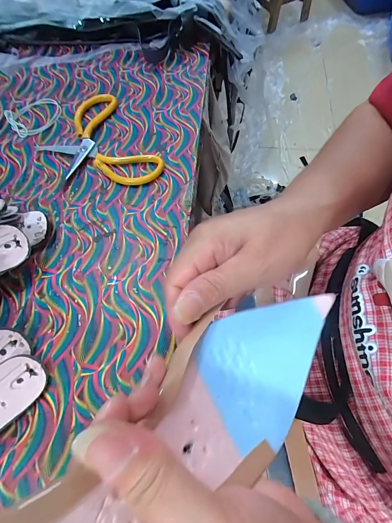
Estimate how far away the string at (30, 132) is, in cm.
44.3
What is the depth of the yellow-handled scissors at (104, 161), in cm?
41.0
